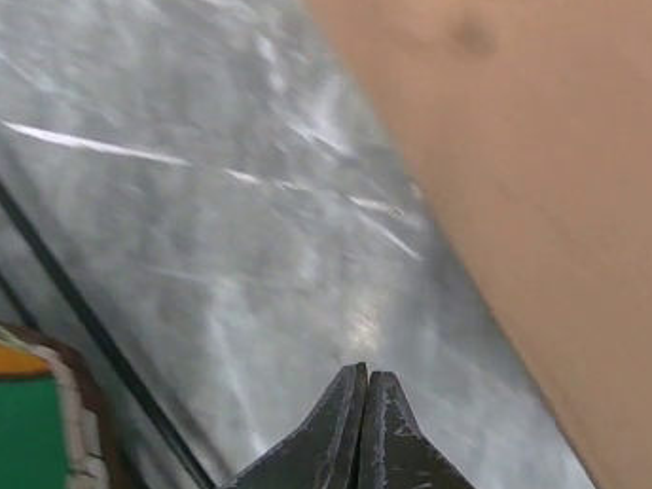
Q: Estimate the true distance between the surface at 116,95 and the surface at 179,423. Tell me briefly.
A: ~4.3 inches
Q: For the log: distance between the surface at 54,237 and the surface at 29,175? Tell me briefly.
A: 0.9 inches or so.
Q: Depth estimate for the surface at 268,232, please. Tell me briefly.
A: It's about 9.6 inches away.
Q: how far away is the surface at 54,237 from the camera in this shot
Tell me briefly.
A: It's about 10.1 inches away.
Q: What depth does the camera see the surface at 29,175 at? Tell me briefly.
A: It's 10.2 inches away.
